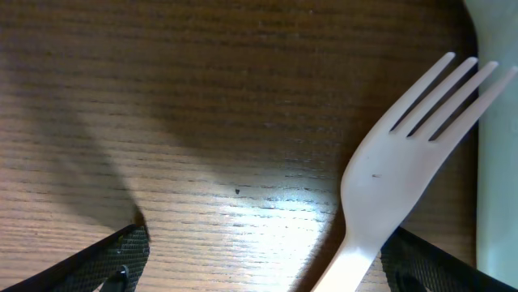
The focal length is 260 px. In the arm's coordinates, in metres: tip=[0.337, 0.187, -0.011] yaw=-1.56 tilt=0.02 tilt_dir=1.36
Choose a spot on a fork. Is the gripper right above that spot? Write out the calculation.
Fork: at (398, 158)
Going straight down, the gripper lands at: (258, 238)
Gap right in the picture ~ 0.041 m
Gap up in the picture ~ 0.035 m
Picture right, in the arm's axes = (cos(yaw), sin(yaw)) = (cos(-1.56), sin(-1.56)) = (0.011, -1.000)
Picture up, in the arm's axes = (-sin(yaw), cos(yaw)) = (1.000, 0.011)
Move = gap right * picture right + gap up * picture up = 0.041 * (0.011, -1.000) + 0.035 * (1.000, 0.011) = (0.035, -0.041) m
New position = tip + move = (0.337, 0.187) + (0.035, -0.041) = (0.372, 0.146) m
Distance to move = sqrt(0.035**2 + (-0.041)**2) = 0.054 m
Lined up (within 0.02 m)? 0.054 >= 0.02, so no
